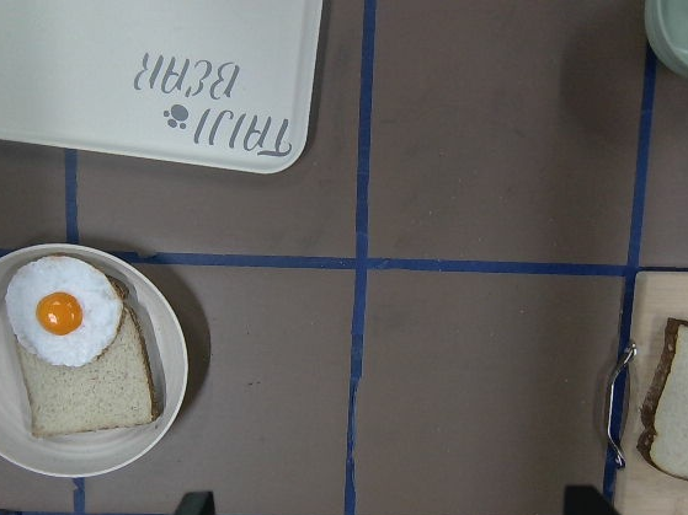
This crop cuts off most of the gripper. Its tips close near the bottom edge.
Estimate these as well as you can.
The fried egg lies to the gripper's left.
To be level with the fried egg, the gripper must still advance 30.5cm.
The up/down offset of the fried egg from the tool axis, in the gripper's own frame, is 1.7cm up.
